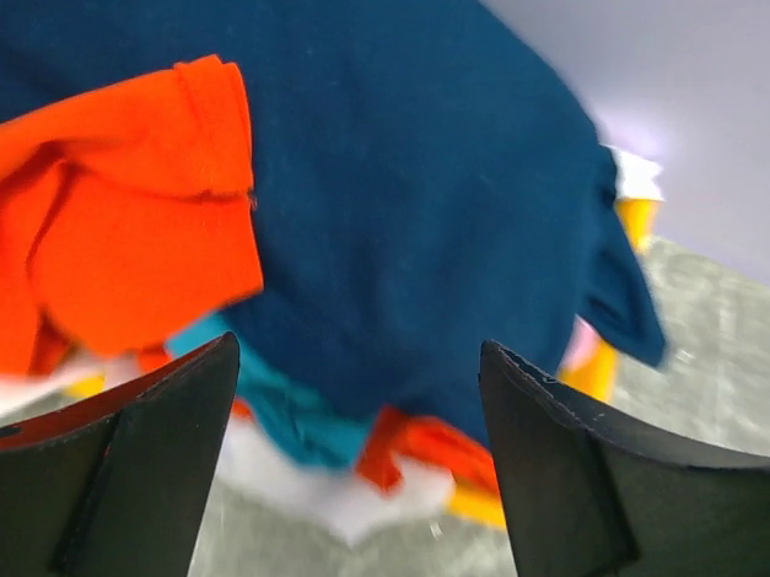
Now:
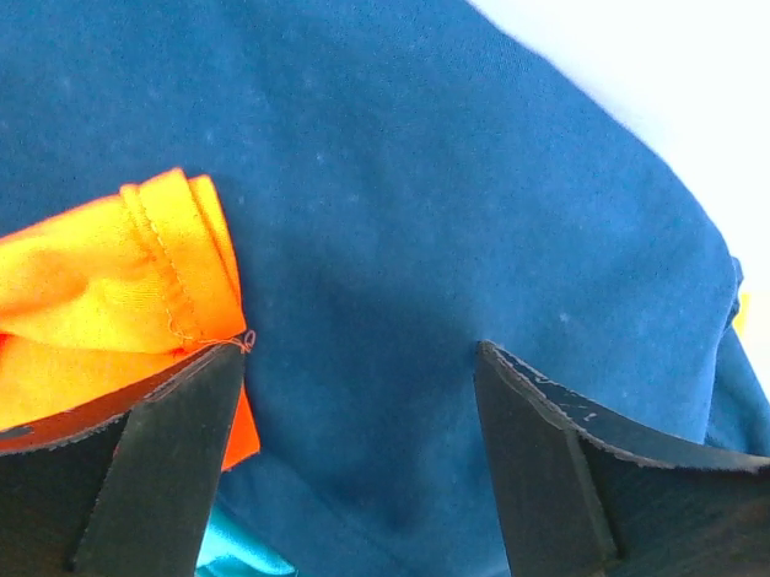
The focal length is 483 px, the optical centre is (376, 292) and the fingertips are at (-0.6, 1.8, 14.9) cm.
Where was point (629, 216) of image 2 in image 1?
[529, 107]
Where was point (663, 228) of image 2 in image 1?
[552, 116]
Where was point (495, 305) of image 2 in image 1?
[436, 166]
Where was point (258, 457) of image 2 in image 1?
[261, 295]
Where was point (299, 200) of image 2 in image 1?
[294, 83]
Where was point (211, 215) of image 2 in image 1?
[237, 94]
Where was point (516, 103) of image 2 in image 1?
[450, 15]
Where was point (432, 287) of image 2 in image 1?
[390, 152]
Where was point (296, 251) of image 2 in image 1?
[291, 123]
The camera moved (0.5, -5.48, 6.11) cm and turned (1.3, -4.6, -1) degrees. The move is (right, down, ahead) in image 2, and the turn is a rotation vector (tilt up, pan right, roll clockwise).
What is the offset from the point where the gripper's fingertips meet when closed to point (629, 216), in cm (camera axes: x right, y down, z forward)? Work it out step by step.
In image 1: (529, 107)
Lens distortion: small
Without the rotation = (529, 107) rotated by (-1.3, 4.6, 1) degrees = (575, 117)
Shift in y = 117 - 216 = -99 px
Pixels from centre = 117 - 292 = -175 px
Depth = (focal length * move down - pixels from centre * move ahead) / shift = (483 * (-5.48) - (-175) * 6.11) / (-99) = (-2646.84 - (-1069.25)) / (-99) = -1577.59 / (-99) = 15.9 cm
Right of the camera = (x - centre x) * depth / focal length = (629 - 376) * 15.9 / 483 = 8.3 cm
Down from the camera = (y - centre y) * depth / focal length = (216 - 292) * 15.9 / 483 = -2.5 cm
From the fingertips = (right, down, depth) - fingertips = (8.3, -2.5, 15.9) - (-0.6, 1.8, 14.9) = (8.9, -4.3, 1.0) cm
Between the fingers? no
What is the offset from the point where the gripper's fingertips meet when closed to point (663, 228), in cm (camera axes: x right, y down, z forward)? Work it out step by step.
In image 1: (552, 116)
Lens distortion: small
Without the rotation = (552, 116) rotated by (-1.3, 4.6, 1) degrees = (599, 126)
Shift in y = 126 - 228 = -102 px
Pixels from centre = 126 - 292 = -166 px
Depth = (focal length * move down - pixels from centre * move ahead) / shift = (483 * (-5.48) - (-166) * 6.11) / (-102) = (-2646.84 - (-1014.26)) / (-102) = -1632.58 / (-102) = 16.0 cm
Right of the camera = (x - centre x) * depth / focal length = (663 - 376) * 16.0 / 483 = 9.5 cm
Down from the camera = (y - centre y) * depth / focal length = (228 - 292) * 16.0 / 483 = -2.1 cm
From the fingertips = (right, down, depth) - fingertips = (9.5, -2.1, 16.0) - (-0.6, 1.8, 14.9) = (10.1, -3.9, 1.1) cm
Between the fingers? no
